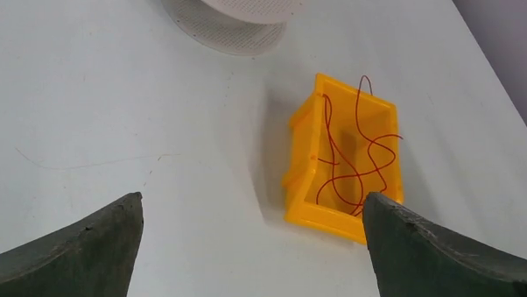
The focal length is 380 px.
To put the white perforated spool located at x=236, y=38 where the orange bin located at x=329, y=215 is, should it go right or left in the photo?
Right
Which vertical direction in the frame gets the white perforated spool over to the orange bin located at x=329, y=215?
Down
